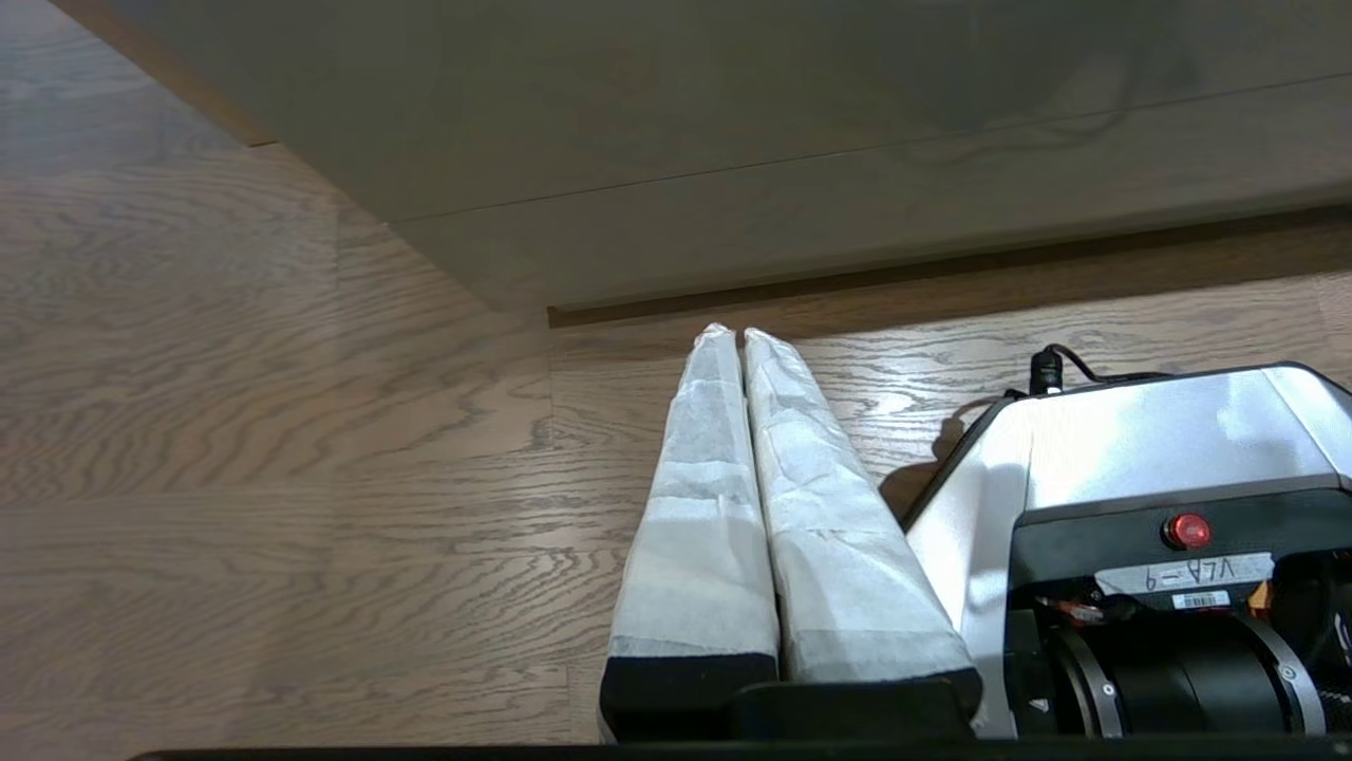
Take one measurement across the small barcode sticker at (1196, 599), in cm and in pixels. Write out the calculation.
Actual span ≈ 4.3 cm
Endpoints: (1172, 602), (1228, 597)
Span in the image = √((1228 - 1172)² + (602 - 597)²) = 56 px
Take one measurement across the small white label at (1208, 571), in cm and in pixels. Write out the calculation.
Actual span ≈ 13.4 cm
Endpoints: (1099, 584), (1273, 564)
Span in the image = √((1273 - 1099)² + (584 - 564)²) = 175 px
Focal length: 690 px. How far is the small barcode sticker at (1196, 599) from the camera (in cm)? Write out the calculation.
Distance = focal length · actual span / span in the image = 690 · 4.3 / 56 = 53.0 cm
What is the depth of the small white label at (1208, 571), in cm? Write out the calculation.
Distance = focal length · actual span / span in the image = 690 · 13.4 / 175 = 52.8 cm
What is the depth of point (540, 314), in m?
0.94
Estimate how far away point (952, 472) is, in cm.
59.6
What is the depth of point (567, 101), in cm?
44.1
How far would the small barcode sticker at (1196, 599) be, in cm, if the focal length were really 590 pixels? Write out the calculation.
Distance = focal length · actual span / span in the image = 590 · 4.3 / 56 = 45.3 cm
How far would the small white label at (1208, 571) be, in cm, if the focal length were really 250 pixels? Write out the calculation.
Distance = focal length · actual span / span in the image = 250 · 13.4 / 175 = 19.1 cm
